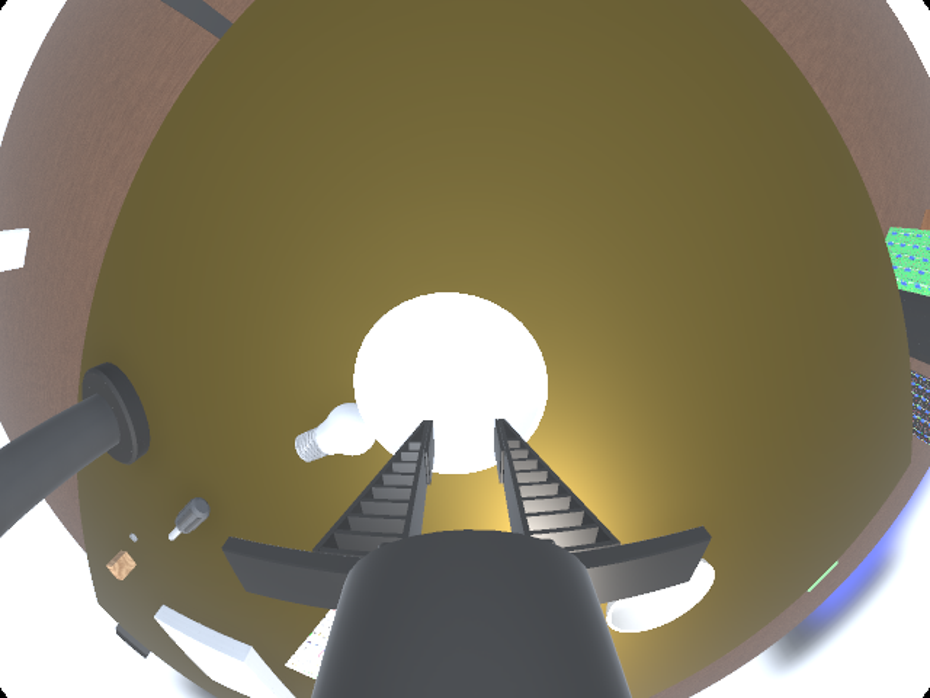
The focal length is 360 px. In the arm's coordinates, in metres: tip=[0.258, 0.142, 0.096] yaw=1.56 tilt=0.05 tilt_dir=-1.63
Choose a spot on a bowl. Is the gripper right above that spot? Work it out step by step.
Bowl: pixel (449, 377)
Where the gripper would land: (466, 406)
Error right in the image ≈ -0.008 m
Error up in the image ≈ 0.016 m
Image right, in the arm's axes = (cos(yaw), sin(yaw)) = (cos(1.56), sin(1.56)) = (0.011, 1.000)
Image up, in the arm's axes = (-sin(yaw), cos(yaw)) = (-1.000, 0.011)
Move = error right × image right + error up × image up = -0.008 × (0.011, 1.000) + 0.016 × (-1.000, 0.011) = (-0.016, -0.008) m
Target = tip + move = (0.258, 0.142) + (-0.016, -0.008) = (0.242, 0.134) m
Length of the move = √((-0.016)² + (-0.008)²) = 0.018 m
Lined up (within 0.02 m)? 0.018 < 0.02, so yes
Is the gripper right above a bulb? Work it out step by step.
Bulb: pixel (336, 435)
Where the gripper would land: (466, 406)
Error right in the image ≈ -0.064 m
Error up in the image ≈ -0.007 m
Image right, in the arm's axes = (cos(yaw), sin(yaw)) = (cos(1.56), sin(1.56)) = (0.011, 1.000)
Image up, in the arm's axes = (-sin(yaw), cos(yaw)) = (-1.000, 0.011)
Move = error right × image right + error up × image up = -0.064 × (0.011, 1.000) + (-0.007) × (-1.000, 0.011) = (0.006, -0.064) m
Target = tip + move = (0.258, 0.142) + (0.006, -0.064) = (0.264, 0.078) m
Length of the move = √(0.006² + (-0.064)²) = 0.064 m
Lined up (within 0.02 m)? 0.064 ≥ 0.02, so no
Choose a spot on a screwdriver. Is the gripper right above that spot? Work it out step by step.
Screwdriver: pixel (191, 516)
Where the gripper would land: (466, 406)
Error right in the image ≈ -0.225 m
Error up in the image ≈ -0.104 m
Image right, in the arm's axes = (cos(yaw), sin(yaw)) = (cos(1.56), sin(1.56)) = (0.011, 1.000)
Image up, in the arm's axes = (-sin(yaw), cos(yaw)) = (-1.000, 0.011)
Move = error right × image right + error up × image up = -0.225 × (0.011, 1.000) + (-0.104) × (-1.000, 0.011) = (0.102, -0.226) m
Target = tip + move = (0.258, 0.142) + (0.102, -0.226) = (0.360, -0.084) m
Length of the move = √(0.102² + (-0.226)²) = 0.248 m
Lined up (within 0.02 m)? 0.248 ≥ 0.02, so no
